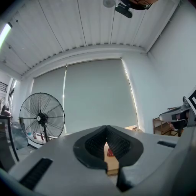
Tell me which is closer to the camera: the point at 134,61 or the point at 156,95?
the point at 156,95

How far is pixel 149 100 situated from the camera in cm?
102.4

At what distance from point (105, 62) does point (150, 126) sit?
2034 millimetres

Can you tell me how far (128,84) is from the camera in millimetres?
1358

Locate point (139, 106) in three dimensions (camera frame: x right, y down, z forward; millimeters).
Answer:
(913, 202, 1072)

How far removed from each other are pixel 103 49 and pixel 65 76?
135.8cm

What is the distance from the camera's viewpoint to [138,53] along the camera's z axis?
1379 mm

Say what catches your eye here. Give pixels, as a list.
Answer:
- table (112,165)

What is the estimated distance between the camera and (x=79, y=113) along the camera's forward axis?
50.52 inches

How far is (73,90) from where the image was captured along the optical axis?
1417mm

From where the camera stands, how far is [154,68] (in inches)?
47.77

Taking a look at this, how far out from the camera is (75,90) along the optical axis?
141.9 centimetres

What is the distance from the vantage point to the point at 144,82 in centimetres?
113.0

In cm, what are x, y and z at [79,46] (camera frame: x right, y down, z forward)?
(-58.6, -154.4, 137.6)

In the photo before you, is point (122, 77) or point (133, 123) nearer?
point (133, 123)

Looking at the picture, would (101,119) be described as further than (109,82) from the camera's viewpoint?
No

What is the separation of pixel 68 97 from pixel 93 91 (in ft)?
2.034

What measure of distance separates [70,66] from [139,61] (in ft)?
6.872
